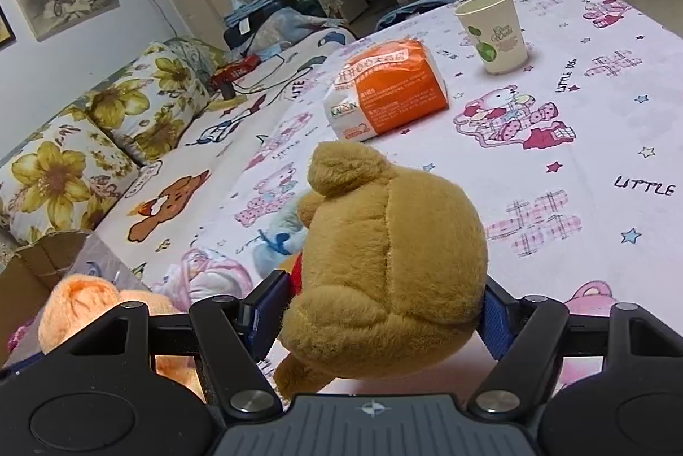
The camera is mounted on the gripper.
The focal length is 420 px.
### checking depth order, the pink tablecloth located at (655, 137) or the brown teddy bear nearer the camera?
Between the brown teddy bear and the pink tablecloth, the nearer to the camera turns out to be the brown teddy bear.

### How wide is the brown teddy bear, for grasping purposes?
In reality, the brown teddy bear is 4.9 cm wide.

